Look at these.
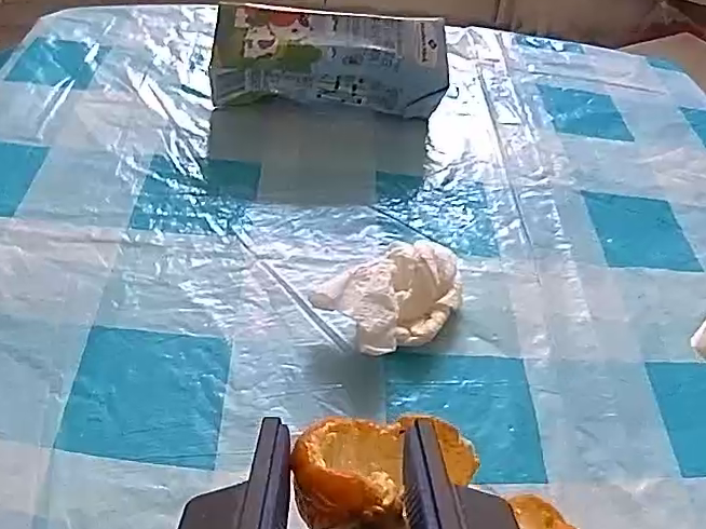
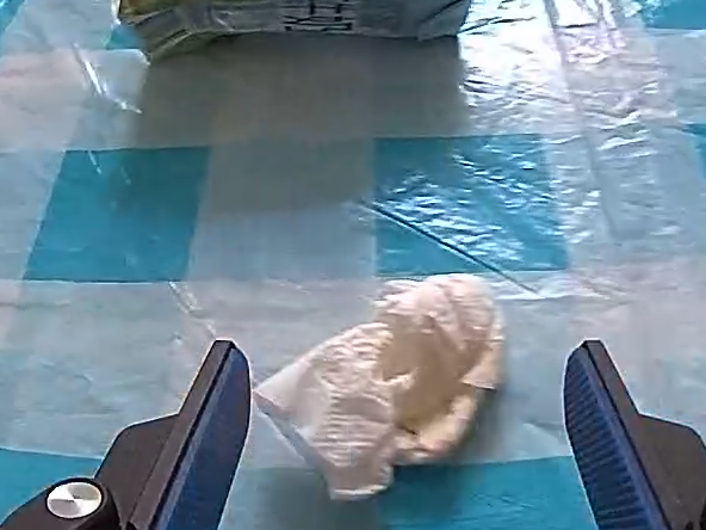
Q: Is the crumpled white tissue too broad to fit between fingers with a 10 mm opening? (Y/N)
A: Y
